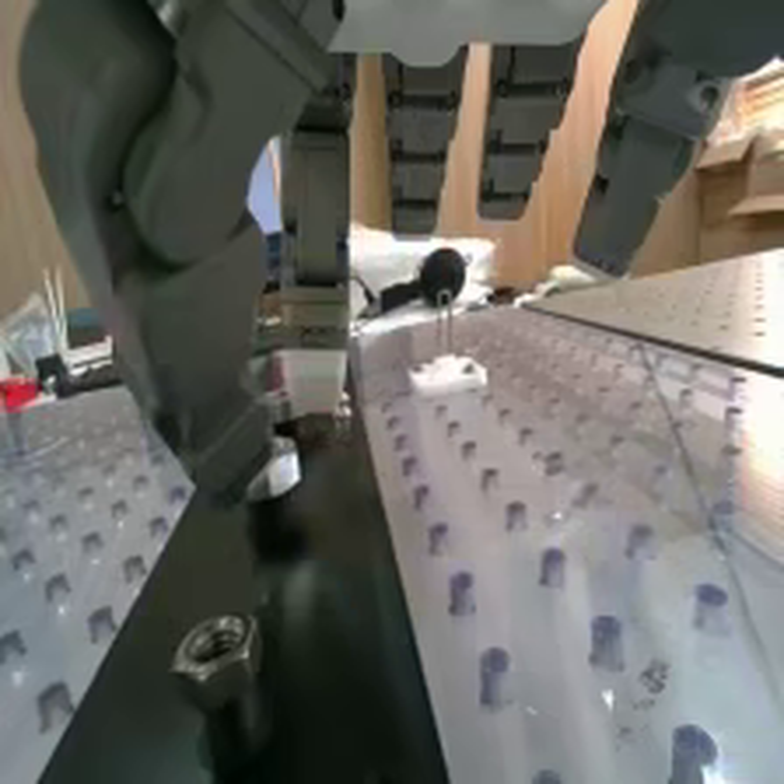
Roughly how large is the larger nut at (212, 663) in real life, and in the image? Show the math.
True size ≈ 1.4 cm
Edges: (173, 663), (257, 663)
Size in the image = 257 − 173 = 84 px
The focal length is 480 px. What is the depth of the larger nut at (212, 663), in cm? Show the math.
Distance = focal length × true size / size in the image = 480 × 1.4 / 84 = 8.0 cm
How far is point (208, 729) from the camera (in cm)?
8.2
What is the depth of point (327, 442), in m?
0.20
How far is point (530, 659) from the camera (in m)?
0.10
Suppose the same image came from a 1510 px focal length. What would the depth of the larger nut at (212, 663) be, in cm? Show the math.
Distance = focal length × true size / size in the image = 1510 × 1.4 / 84 = 25.2 cm
